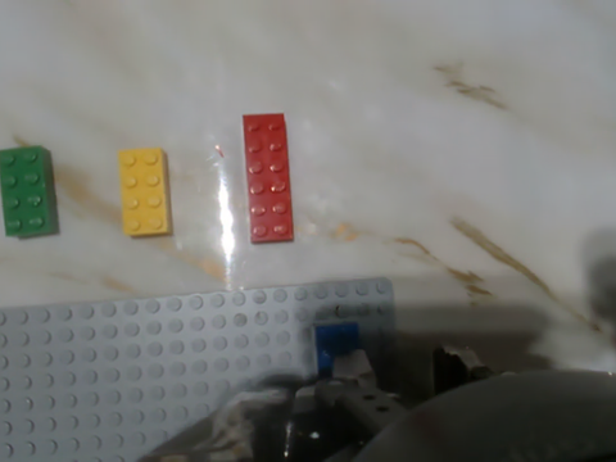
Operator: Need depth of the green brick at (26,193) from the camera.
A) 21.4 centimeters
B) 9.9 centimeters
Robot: A
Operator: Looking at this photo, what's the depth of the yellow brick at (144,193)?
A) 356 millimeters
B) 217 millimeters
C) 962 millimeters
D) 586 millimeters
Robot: B
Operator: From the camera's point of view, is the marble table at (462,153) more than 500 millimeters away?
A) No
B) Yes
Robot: A
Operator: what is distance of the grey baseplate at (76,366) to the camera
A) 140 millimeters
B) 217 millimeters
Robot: B
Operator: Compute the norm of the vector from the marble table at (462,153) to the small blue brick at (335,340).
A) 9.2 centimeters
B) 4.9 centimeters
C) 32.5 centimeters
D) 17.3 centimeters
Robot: A
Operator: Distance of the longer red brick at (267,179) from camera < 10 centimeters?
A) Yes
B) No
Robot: B
